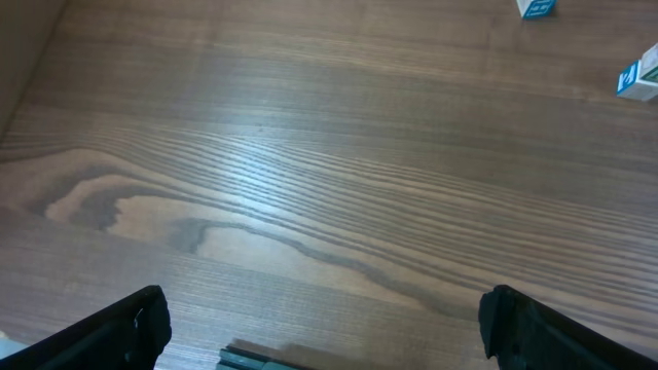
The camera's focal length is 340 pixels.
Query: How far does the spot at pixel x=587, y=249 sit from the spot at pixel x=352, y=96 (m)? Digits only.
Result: 0.308
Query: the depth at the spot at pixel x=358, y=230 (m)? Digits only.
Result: 0.376
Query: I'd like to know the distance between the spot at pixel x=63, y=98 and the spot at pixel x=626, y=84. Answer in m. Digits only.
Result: 0.718
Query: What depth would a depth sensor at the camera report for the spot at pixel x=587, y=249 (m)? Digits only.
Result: 0.342
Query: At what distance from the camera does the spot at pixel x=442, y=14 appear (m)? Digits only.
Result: 0.433
